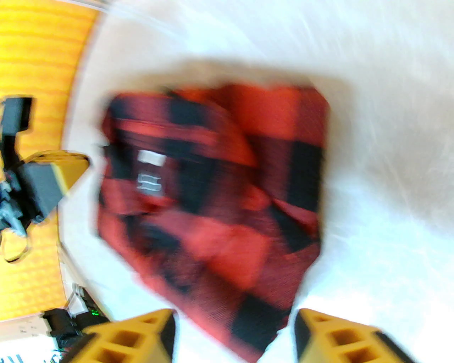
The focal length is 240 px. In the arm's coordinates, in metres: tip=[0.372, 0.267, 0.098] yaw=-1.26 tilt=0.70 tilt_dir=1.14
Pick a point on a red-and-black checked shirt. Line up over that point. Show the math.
Red-and-black checked shirt: at (215, 222)
Going straight down, the gripper lands at: (279, 272)
Offset right in the image ≈ -0.040 m
Offset up in the image ≈ 0.030 m
Image right, in the arm's axes = (cos(yaw), sin(yaw)) = (cos(-1.26), sin(-1.26)) = (0.306, -0.952)
Image up, in the arm's axes = (-sin(yaw), cos(yaw)) = (0.952, 0.306)
Move = offset right * image right + offset up * image up = -0.040 * (0.306, -0.952) + 0.030 * (0.952, 0.306) = (0.016, 0.047) m
Target = tip + move = (0.372, 0.267) + (0.016, 0.047) = (0.388, 0.314) m
Distance to move = sqrt(0.016^2 + 0.047^2) = 0.050 m
Lined up already (within 0.02 m)? 0.050 >= 0.02, so no
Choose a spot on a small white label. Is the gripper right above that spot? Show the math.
Small white label: at (147, 156)
Going straight down, the gripper lands at: (279, 272)
Offset right in the image ≈ -0.101 m
Offset up in the image ≈ 0.075 m
Image right, in the arm's axes = (cos(yaw), sin(yaw)) = (cos(-1.26), sin(-1.26)) = (0.306, -0.952)
Image up, in the arm's axes = (-sin(yaw), cos(yaw)) = (0.952, 0.306)
Move = offset right * image right + offset up * image up = -0.101 * (0.306, -0.952) + 0.075 * (0.952, 0.306) = (0.040, 0.119) m
Target = tip + move = (0.372, 0.267) + (0.040, 0.119) = (0.412, 0.386) m
Distance to move = sqrt(0.040^2 + 0.119^2) = 0.126 m
Lined up (within 0.02 m)? 0.126 >= 0.02, so no
